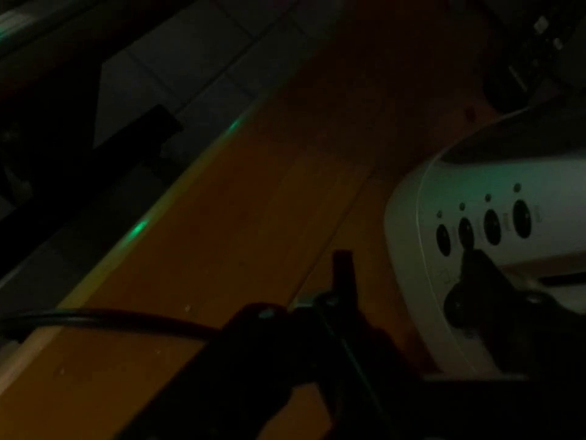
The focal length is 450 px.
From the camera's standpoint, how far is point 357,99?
0.994ft

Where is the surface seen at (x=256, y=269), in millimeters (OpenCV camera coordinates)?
(-19, 27, 244)

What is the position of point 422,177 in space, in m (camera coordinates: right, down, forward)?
(0.076, -0.025, 0.258)

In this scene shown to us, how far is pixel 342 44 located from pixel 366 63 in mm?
21

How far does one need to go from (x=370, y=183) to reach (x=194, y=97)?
894mm

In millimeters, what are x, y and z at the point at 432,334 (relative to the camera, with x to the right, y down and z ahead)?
(83, 69, 262)

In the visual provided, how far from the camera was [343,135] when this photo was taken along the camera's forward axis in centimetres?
29.1

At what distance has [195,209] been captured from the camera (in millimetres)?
237

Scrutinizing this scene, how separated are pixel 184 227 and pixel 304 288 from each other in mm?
74

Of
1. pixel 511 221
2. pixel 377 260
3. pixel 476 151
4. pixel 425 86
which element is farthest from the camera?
pixel 425 86

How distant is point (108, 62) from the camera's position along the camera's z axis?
3.358 feet

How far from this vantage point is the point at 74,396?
19.8 cm

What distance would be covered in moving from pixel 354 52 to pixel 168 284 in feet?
0.660

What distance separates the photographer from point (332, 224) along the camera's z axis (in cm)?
27.2

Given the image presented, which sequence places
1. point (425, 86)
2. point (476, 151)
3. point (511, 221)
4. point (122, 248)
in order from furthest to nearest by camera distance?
point (425, 86) > point (476, 151) > point (122, 248) > point (511, 221)

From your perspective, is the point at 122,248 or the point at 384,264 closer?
the point at 122,248

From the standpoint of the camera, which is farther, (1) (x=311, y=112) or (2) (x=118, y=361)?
(1) (x=311, y=112)

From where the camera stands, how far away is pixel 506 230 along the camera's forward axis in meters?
0.198

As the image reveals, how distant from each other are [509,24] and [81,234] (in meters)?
0.830

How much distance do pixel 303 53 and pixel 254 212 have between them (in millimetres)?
115

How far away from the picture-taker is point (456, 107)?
34.4 cm

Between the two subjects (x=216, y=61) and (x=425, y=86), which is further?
(x=216, y=61)

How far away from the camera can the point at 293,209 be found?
26.2cm
